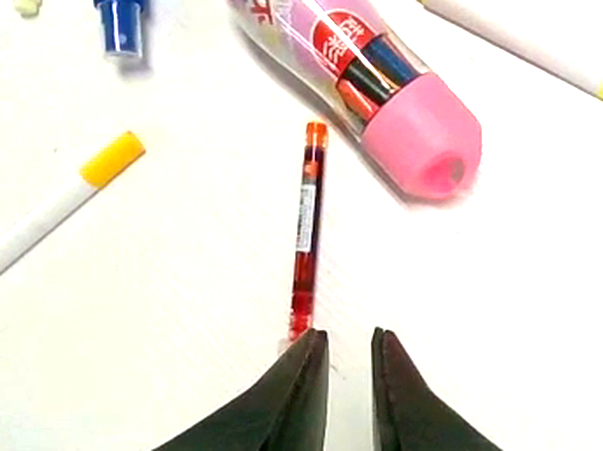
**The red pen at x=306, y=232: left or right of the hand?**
left

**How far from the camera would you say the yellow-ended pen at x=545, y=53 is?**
0.294 meters

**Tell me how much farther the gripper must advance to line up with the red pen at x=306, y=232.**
0.124 meters

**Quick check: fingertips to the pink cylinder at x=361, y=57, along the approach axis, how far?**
0.153 meters

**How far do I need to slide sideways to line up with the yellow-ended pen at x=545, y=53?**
0.077 meters to the right

